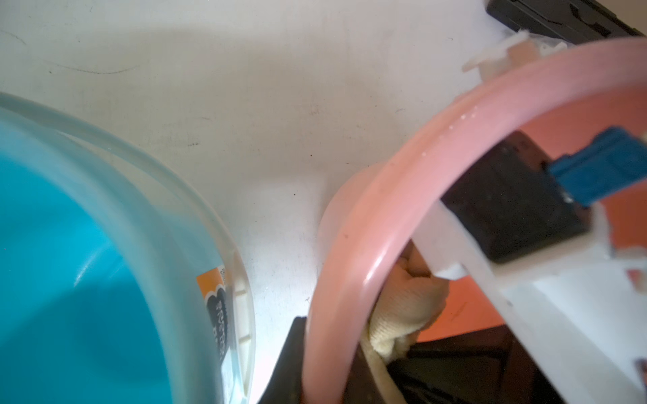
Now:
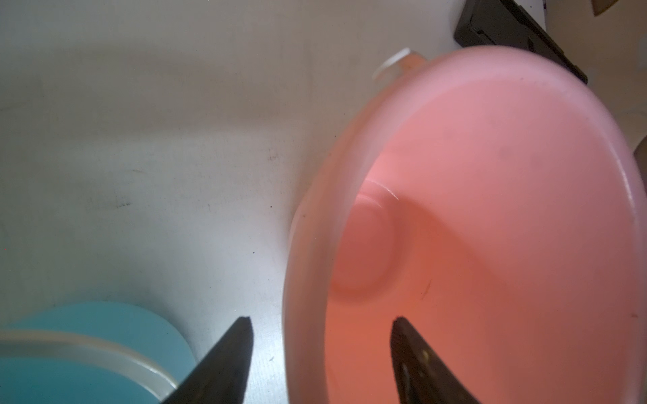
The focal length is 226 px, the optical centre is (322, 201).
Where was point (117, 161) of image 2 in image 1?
[192, 110]
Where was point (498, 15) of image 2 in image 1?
out of view
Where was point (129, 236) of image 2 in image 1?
[195, 170]
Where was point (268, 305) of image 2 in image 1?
[305, 245]
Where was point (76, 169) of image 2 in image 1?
[163, 114]
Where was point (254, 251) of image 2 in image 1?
[294, 194]
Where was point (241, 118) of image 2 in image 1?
[288, 79]
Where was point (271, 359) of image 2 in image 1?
[307, 299]
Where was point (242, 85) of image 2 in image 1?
[290, 54]
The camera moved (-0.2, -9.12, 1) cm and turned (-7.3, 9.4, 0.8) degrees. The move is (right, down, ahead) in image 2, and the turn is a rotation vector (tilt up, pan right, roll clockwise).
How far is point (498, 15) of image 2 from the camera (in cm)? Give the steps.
Same point in image 1: out of view, so can't triangulate
Estimated depth ≈ 31.3 cm
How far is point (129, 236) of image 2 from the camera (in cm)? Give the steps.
Same point in image 1: (195, 170)
Lens distortion: small
Without the rotation = (195, 170) rotated by (7.3, -9.4, -0.8) degrees = (135, 137)
Shift in y = 137 − 236 = -99 px
Pixels from centre = 137 − 201 = -64 px
Depth = (focal length × move down − pixels from centre × move ahead) ÷ shift = (226 × (-9.12) − (-64) × 1) ÷ (-99) = (-2061.12 − (-64)) ÷ (-99) = -1997.12 ÷ (-99) = 20.2 cm
